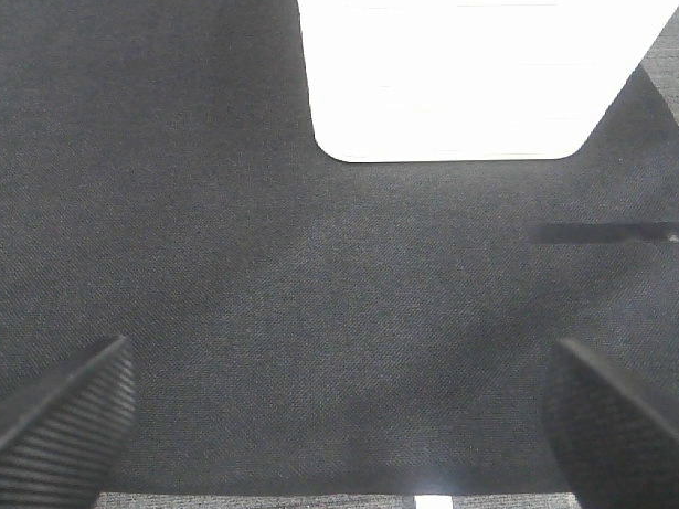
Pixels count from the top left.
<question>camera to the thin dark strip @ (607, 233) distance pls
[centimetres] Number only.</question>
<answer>39.0</answer>
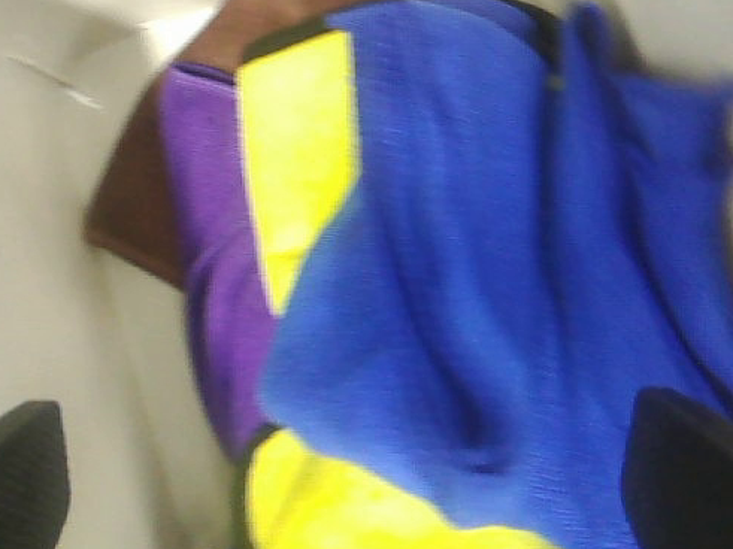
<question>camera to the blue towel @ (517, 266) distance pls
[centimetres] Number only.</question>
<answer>23.4</answer>
